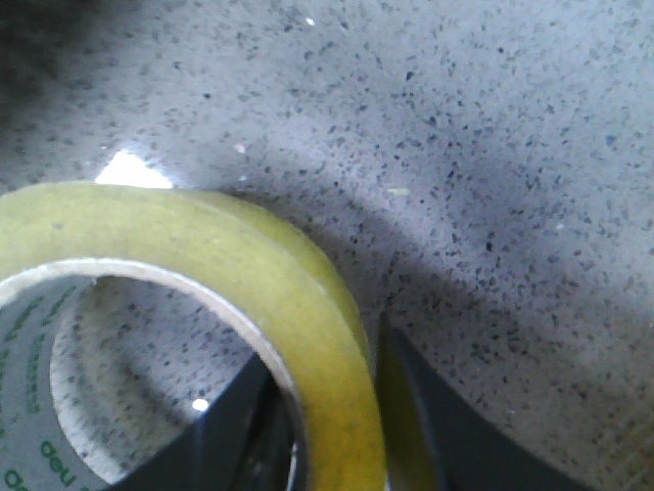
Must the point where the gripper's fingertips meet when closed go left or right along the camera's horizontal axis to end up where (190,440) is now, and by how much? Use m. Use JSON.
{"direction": "left", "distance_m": 0.022}

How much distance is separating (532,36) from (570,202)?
55mm

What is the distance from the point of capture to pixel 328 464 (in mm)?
97

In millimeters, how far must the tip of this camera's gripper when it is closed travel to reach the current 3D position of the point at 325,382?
21

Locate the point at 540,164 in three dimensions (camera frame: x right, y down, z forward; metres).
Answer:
(0.070, -0.023, 0.165)

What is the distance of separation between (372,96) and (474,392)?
0.104 m

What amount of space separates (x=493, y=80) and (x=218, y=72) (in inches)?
3.53

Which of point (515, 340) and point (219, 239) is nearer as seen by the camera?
point (219, 239)

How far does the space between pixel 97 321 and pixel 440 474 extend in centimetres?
13.9

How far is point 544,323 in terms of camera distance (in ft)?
0.549

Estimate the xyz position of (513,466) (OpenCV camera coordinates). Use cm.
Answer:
(2.4, 3.0, 6.4)

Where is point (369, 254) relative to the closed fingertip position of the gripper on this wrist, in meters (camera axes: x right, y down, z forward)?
(0.012, -0.025, 0.051)

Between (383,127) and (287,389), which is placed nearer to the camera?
(287,389)

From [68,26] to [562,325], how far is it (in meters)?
0.190

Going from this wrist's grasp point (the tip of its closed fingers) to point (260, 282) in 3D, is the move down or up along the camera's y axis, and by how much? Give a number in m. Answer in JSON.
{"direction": "up", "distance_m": 0.023}

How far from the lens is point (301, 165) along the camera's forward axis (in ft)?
0.548

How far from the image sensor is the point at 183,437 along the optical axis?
0.075 m

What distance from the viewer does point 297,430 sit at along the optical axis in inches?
3.83

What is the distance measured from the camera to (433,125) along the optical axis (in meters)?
0.165

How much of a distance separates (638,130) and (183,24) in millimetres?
151

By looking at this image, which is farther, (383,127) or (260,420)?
(383,127)

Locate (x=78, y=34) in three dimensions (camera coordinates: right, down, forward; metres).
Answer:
(-0.081, -0.065, 0.167)

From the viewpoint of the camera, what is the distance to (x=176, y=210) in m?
0.096

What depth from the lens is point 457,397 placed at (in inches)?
3.30

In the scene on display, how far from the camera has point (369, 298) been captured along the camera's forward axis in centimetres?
16.8
